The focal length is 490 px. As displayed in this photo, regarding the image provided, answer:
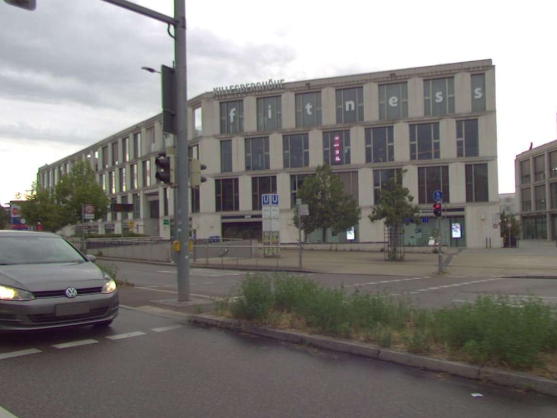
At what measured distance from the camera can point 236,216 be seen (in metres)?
50.8

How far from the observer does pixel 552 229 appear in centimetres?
6159

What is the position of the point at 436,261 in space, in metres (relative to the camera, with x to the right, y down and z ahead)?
(8.47, 2.72, 25.65)

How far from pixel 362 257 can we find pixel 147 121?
43257 mm

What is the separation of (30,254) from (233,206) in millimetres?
42363

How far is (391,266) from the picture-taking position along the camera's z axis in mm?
21995

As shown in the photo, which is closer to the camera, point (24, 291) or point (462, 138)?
point (24, 291)

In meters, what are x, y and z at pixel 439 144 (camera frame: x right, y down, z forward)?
(18.14, -7.01, 54.01)

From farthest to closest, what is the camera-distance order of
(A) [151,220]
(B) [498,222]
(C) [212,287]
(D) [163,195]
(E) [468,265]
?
(A) [151,220]
(D) [163,195]
(B) [498,222]
(E) [468,265]
(C) [212,287]

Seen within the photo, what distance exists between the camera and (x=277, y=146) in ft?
162

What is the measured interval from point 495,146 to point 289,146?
19508 mm

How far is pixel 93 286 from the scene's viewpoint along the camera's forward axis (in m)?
7.45

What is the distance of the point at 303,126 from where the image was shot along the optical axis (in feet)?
161

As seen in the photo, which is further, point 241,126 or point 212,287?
point 241,126

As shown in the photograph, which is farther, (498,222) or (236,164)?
(236,164)

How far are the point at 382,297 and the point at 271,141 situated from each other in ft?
130

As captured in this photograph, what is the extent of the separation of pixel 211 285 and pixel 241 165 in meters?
36.6

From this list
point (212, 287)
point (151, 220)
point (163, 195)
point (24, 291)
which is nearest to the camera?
point (24, 291)

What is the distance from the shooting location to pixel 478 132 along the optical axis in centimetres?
4260

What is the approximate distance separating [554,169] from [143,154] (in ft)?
174

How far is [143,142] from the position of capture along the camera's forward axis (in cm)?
6495

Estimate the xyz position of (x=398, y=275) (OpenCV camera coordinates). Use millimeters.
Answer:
(4631, 2509, 18544)

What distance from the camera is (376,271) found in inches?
788
